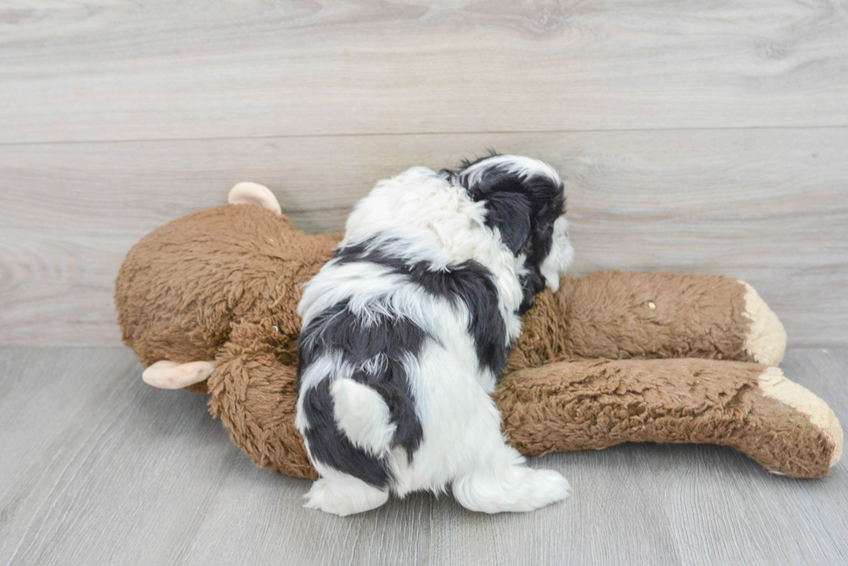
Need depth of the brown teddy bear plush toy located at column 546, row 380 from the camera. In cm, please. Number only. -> 63.5
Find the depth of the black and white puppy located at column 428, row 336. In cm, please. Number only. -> 56.5
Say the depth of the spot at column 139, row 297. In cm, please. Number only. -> 66.2
